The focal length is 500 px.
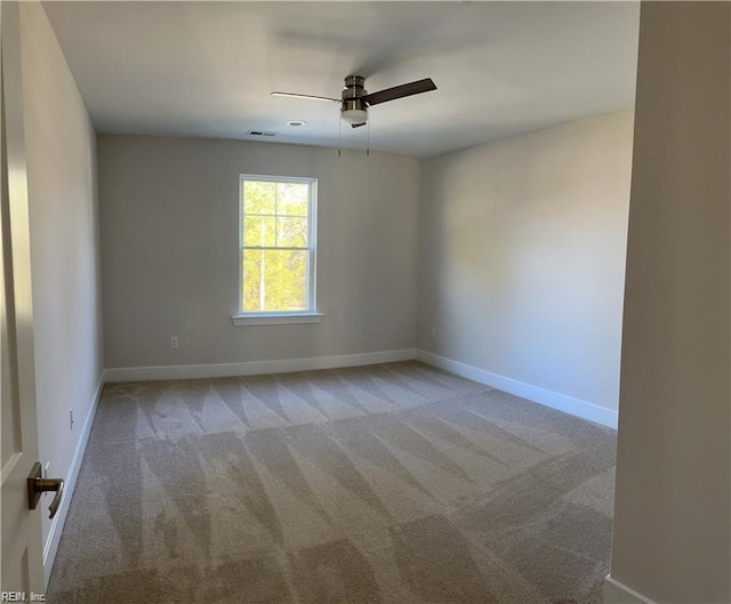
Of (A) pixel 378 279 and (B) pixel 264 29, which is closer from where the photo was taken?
(B) pixel 264 29

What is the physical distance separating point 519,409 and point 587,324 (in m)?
0.96

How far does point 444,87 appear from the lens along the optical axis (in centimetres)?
343

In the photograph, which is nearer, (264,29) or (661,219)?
(661,219)

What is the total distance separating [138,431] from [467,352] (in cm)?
343

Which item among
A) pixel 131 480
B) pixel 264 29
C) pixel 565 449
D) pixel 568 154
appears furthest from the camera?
pixel 568 154

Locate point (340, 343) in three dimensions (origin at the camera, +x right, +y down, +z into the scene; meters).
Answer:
(-0.30, 0.50, 6.06)

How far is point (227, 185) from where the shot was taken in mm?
5375

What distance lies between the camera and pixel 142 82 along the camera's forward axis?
340cm

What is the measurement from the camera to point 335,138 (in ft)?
17.2

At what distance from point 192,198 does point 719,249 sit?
190 inches

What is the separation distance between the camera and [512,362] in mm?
5055

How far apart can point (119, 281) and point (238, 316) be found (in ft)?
4.07

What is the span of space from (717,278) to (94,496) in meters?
3.14

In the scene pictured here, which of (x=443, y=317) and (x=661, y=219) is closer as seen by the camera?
(x=661, y=219)

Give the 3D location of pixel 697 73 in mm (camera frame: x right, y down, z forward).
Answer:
(1043, -718, 1573)

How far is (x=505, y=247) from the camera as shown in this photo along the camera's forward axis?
5.07 meters

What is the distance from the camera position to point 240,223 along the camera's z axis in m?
5.47

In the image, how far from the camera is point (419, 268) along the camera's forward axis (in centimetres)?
644

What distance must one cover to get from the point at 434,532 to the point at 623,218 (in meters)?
2.87

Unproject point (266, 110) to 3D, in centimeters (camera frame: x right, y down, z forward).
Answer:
(-81, -156, 408)

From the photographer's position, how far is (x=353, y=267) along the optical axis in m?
6.05

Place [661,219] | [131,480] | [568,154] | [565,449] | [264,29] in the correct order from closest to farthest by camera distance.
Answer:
[661,219] < [264,29] < [131,480] < [565,449] < [568,154]
